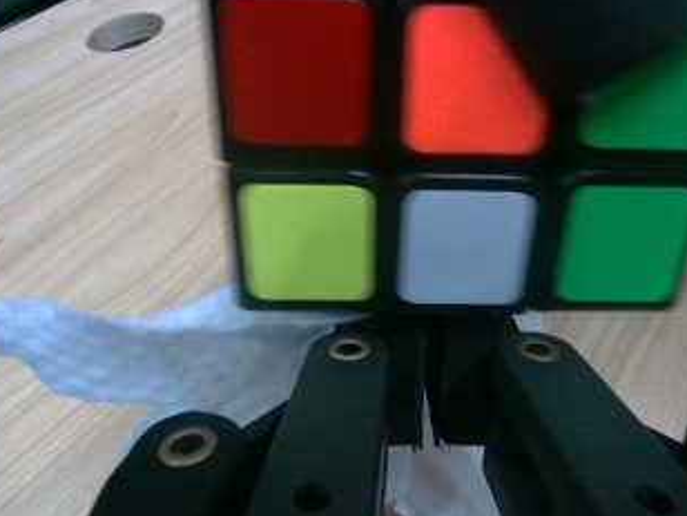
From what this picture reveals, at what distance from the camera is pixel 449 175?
46mm

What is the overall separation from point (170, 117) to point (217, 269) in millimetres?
108

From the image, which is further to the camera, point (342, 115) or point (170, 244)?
point (170, 244)

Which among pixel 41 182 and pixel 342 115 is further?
pixel 41 182

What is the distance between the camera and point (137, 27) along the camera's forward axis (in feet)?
1.106

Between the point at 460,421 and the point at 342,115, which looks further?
the point at 460,421

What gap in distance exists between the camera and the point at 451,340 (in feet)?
0.274

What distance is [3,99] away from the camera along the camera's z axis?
28.4 cm

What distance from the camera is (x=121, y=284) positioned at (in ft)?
0.614

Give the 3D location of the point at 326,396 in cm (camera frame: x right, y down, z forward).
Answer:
(-0.2, 2.1, 7.2)

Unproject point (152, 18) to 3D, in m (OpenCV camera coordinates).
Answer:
(-0.128, -0.161, 0.331)

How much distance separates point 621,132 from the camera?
0.042 m

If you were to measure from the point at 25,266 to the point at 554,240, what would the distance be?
0.698 ft

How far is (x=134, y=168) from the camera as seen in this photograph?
23.0 centimetres

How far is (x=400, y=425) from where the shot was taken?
88 mm

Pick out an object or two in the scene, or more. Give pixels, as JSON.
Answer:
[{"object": "white textured wipe", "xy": [65, 338]}]

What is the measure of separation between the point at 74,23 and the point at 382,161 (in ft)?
1.233

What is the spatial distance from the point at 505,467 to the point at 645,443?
0.086 ft
